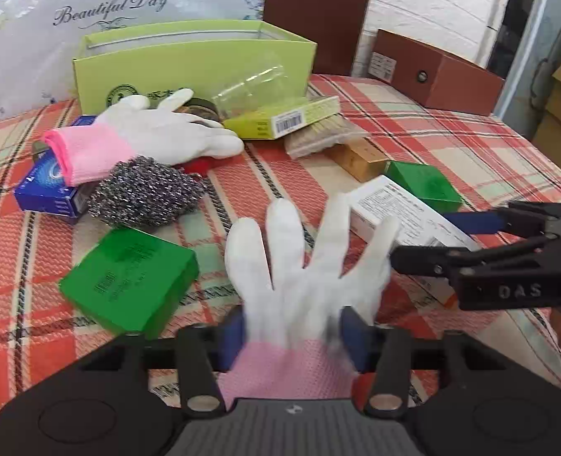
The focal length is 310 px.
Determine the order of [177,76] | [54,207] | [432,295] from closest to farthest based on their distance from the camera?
[54,207] < [432,295] < [177,76]

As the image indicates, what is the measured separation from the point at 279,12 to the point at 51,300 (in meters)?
0.505

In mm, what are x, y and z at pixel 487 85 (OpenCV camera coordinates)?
(448, -318, 514)

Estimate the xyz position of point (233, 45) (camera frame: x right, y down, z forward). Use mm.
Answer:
(-51, -195, 287)

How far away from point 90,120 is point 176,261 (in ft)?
0.563

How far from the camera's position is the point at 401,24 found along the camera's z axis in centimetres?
54.4

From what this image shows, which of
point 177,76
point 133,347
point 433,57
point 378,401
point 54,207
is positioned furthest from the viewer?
point 433,57

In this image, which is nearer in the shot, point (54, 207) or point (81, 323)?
point (81, 323)

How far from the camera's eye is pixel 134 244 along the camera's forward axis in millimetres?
167

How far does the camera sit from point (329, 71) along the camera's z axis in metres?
0.544

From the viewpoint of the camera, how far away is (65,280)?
0.140m

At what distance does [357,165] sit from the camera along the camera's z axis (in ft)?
0.914

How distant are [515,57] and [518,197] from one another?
0.859 metres

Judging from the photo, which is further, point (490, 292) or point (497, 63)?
point (497, 63)

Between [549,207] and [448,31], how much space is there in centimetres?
69.2

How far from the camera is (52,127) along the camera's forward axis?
0.283m

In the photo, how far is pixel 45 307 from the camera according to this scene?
14.3 cm

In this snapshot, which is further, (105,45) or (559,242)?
(105,45)

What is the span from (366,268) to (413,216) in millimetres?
81

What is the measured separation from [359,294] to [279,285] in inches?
1.73

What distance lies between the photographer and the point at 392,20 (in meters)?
0.528

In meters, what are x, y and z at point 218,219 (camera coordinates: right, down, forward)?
(-0.044, -0.006, 0.217)

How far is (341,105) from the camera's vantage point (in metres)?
0.418
